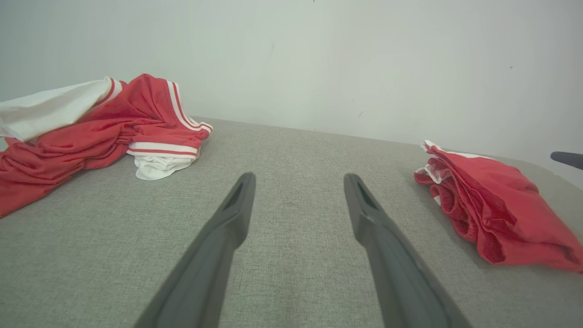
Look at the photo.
Of the two, the point at column 115, row 36 and the point at column 422, row 171, the one nearest the camera is the point at column 422, row 171.
The camera is separated from the point at column 75, row 91 by 26.1 cm.
The range from the camera to the point at column 286, row 284 is 18.2 cm.
Of the point at column 494, row 38 and the point at column 320, row 294, the one sitting further away is the point at column 494, row 38.
The 3D distance between the point at column 75, row 91 and the point at column 115, row 36 comes to 38.0 cm.
Seen from the camera, the point at column 502, row 15 lies at a depth of 49.9 cm.
Taking depth into account, the point at column 320, row 294 and the point at column 286, row 284 are 2.9 cm apart.
Between the point at column 494, row 38 and the point at column 502, row 15, the distance is 5.3 cm.
